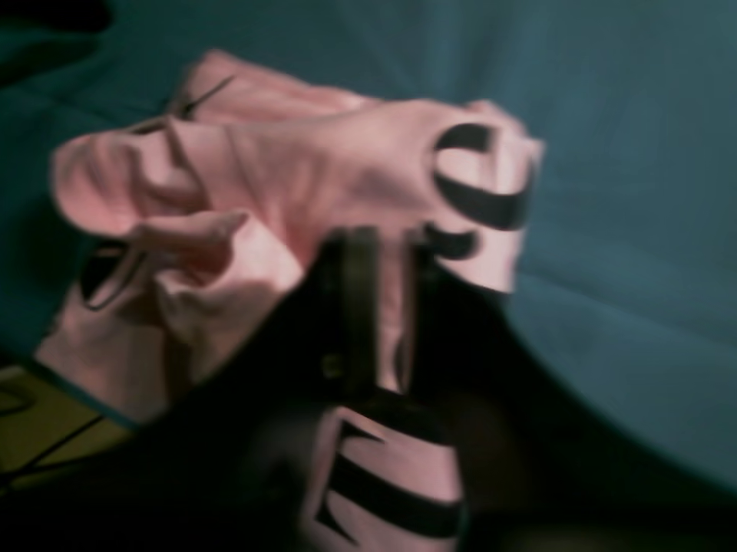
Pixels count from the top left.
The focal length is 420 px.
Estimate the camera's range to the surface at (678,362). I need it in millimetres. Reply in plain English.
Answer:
The camera is separated from the surface at (678,362) by 199 mm.
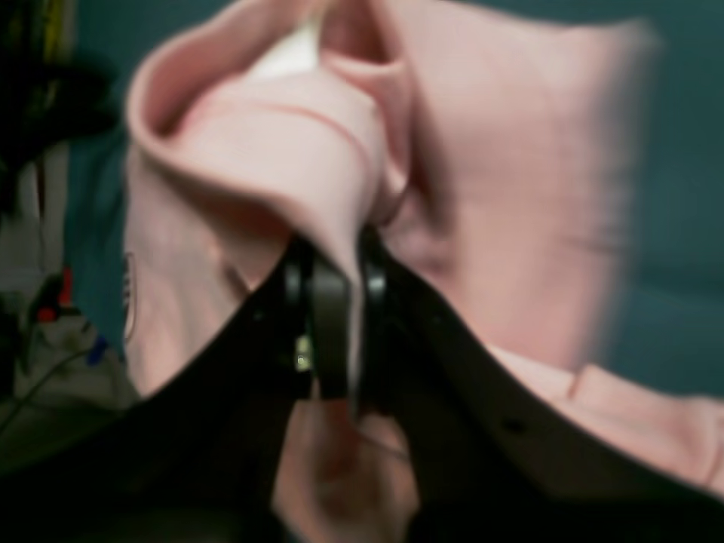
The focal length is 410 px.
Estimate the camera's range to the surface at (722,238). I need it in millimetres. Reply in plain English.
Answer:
The camera is separated from the surface at (722,238) by 110 mm.
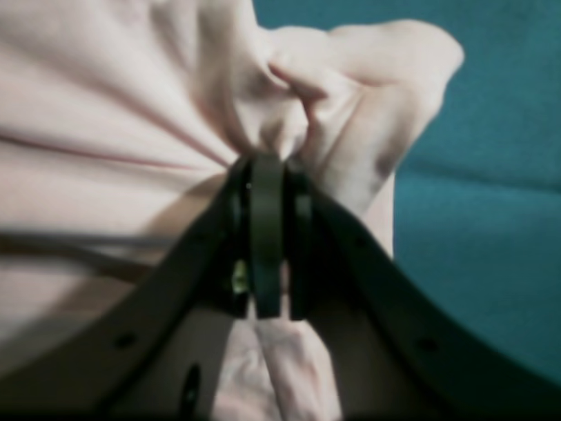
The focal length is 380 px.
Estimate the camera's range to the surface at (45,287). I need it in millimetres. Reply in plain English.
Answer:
The camera is separated from the surface at (45,287) by 141 mm.
